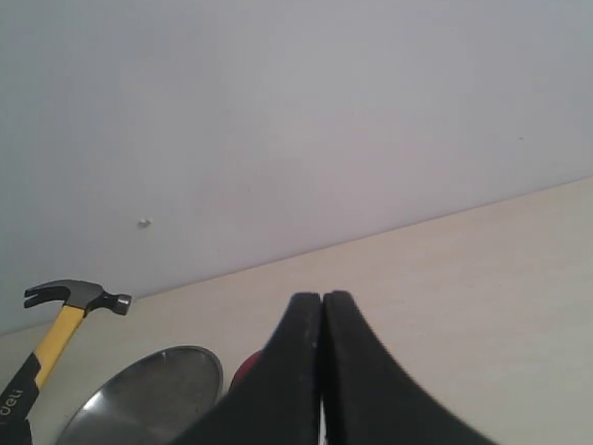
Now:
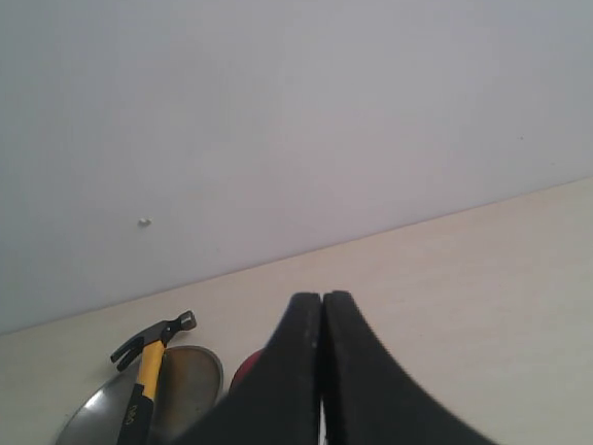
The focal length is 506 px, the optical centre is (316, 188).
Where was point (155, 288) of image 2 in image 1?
[155, 289]
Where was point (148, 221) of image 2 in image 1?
[148, 222]
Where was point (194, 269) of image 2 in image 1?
[193, 269]
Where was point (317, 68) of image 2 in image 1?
[316, 68]
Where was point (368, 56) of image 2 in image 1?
[367, 55]
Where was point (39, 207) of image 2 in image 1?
[39, 208]
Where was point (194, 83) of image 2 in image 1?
[193, 83]
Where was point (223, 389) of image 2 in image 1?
[223, 390]
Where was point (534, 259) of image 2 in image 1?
[534, 258]
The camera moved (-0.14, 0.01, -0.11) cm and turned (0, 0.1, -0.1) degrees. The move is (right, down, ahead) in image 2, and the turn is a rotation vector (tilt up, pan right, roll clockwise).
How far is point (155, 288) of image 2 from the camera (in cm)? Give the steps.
Same point in image 1: (155, 289)
Lens distortion: small
Without the rotation = (155, 289) rotated by (0, -0.1, 0.1) degrees = (154, 289)
Shift in x = 154 − 155 = -1 px, too small to triangulate
Depth by eye ≈ 83.8 cm
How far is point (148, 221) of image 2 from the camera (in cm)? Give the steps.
Same point in image 1: (148, 222)
Lens distortion: small
Without the rotation = (148, 222) rotated by (0, -0.1, 0.1) degrees = (147, 222)
Shift in x = 147 − 148 = -1 px, too small to triangulate
Depth by eye ≈ 77.1 cm
